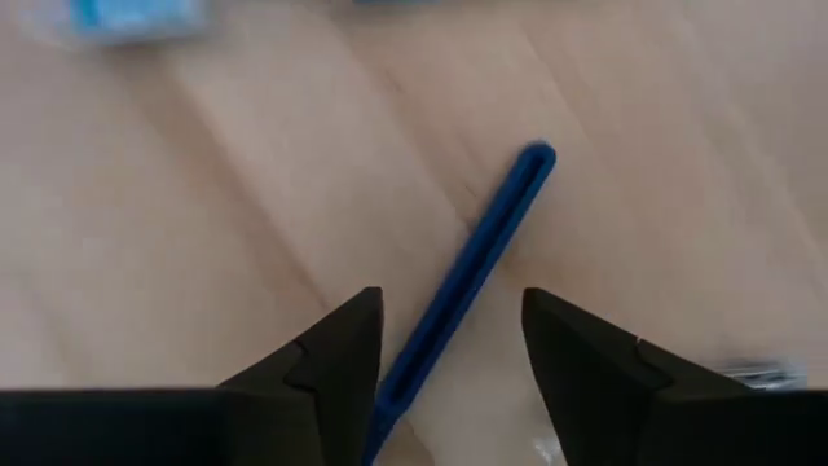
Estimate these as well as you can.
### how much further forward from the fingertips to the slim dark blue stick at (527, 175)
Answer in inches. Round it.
1

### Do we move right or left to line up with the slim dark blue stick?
right

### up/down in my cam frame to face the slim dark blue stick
up

